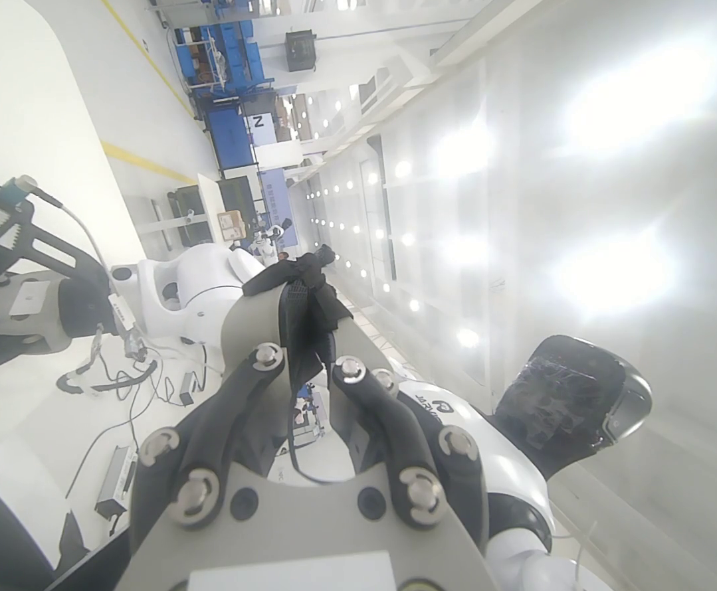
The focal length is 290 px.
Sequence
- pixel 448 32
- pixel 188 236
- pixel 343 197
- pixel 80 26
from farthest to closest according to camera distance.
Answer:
pixel 343 197, pixel 448 32, pixel 188 236, pixel 80 26

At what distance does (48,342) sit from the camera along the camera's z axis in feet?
0.701

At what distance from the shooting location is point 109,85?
2.098 m

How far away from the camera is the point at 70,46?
1670 millimetres

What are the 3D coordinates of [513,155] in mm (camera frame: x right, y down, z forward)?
(2107, -1959, 4496)

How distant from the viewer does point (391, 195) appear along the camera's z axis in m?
6.874

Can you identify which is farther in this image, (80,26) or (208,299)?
(80,26)

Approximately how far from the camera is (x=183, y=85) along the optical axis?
15.122ft

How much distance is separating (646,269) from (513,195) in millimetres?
1723

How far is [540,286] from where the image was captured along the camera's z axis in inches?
172.92

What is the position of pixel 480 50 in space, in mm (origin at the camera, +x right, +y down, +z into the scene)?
(1782, -3702, 4766)

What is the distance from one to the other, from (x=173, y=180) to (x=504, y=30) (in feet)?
16.195

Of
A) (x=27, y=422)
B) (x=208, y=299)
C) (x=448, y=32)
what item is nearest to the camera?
(x=208, y=299)

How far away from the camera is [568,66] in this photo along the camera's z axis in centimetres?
386.4

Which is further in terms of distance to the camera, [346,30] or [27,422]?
[346,30]

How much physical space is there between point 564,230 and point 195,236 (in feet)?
14.663

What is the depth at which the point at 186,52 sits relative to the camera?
4.502m

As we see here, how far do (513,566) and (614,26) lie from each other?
5042mm

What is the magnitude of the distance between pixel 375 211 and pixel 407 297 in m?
2.168

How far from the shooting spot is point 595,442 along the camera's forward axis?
1.882ft

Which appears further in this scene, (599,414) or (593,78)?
(593,78)

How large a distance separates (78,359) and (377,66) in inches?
261.50

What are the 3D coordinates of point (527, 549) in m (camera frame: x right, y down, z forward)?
(0.211, 0.327, 0.422)
